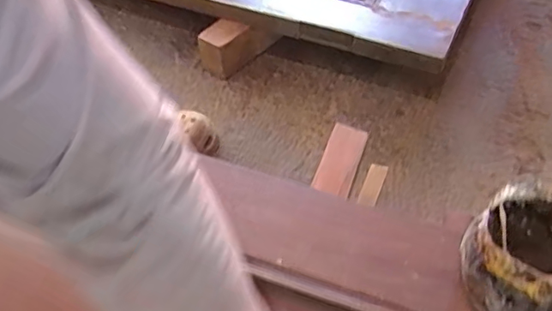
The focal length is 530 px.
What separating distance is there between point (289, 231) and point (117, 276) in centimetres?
22.1

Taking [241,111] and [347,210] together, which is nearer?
[347,210]

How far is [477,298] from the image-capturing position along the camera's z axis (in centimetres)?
41.2

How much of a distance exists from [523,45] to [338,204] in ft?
2.615

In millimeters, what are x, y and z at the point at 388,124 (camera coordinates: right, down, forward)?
(199, -55, 938)

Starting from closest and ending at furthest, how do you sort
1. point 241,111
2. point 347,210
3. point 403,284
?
point 403,284, point 347,210, point 241,111

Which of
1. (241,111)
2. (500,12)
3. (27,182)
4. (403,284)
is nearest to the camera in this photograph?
(27,182)

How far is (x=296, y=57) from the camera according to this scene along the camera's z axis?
1022 mm

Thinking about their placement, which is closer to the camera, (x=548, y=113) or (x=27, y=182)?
(x=27, y=182)

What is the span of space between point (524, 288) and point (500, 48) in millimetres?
821

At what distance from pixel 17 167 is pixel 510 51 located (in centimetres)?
104.0

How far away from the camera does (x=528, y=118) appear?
0.964 metres

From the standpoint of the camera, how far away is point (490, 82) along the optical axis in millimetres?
1014

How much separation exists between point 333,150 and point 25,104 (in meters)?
0.433

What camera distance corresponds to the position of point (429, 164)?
2.928 feet

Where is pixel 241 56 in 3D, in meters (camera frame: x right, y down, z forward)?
(-0.067, -0.192, 1.024)

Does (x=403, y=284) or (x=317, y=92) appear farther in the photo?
(x=317, y=92)

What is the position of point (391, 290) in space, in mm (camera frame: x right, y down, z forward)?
(93, 109, 431)

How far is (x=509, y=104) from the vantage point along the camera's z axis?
3.224 feet

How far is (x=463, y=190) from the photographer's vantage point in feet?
2.838

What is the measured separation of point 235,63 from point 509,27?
0.587 metres

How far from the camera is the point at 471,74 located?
101.9 cm

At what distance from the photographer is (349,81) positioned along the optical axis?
100.8cm
